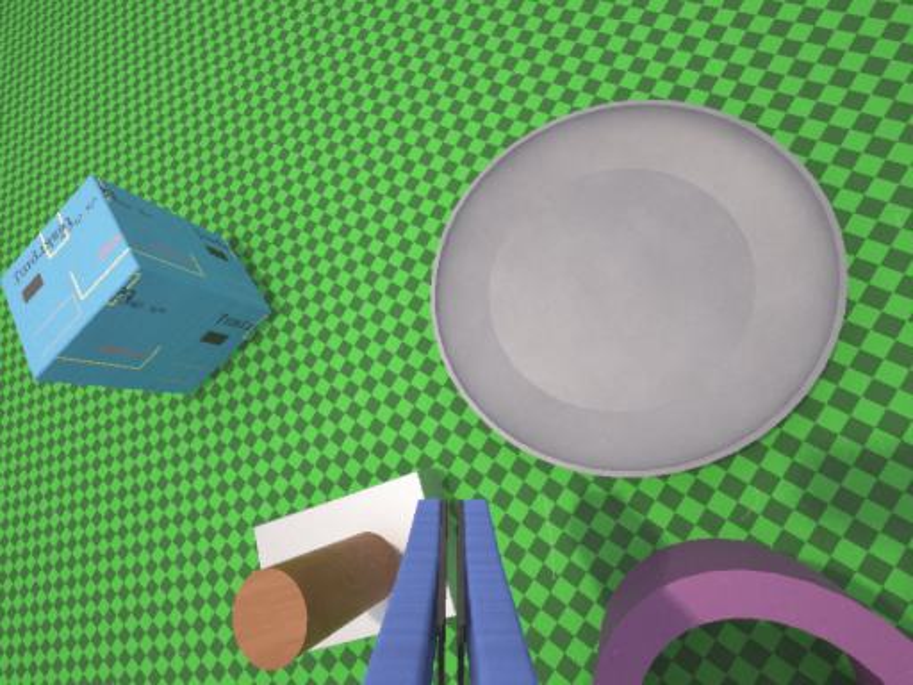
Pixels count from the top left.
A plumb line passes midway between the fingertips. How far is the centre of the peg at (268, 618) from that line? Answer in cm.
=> 7.9
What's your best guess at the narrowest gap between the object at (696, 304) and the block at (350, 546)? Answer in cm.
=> 3.7
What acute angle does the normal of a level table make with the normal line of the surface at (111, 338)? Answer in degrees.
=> 90
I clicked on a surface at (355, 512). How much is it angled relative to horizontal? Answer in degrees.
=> 0
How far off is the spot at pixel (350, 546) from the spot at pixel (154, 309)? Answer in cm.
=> 15.3
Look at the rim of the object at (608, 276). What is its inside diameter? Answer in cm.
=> 16.7
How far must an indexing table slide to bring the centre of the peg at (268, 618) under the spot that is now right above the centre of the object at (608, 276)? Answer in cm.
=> 17.0
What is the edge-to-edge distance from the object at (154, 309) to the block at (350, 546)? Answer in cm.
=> 10.7
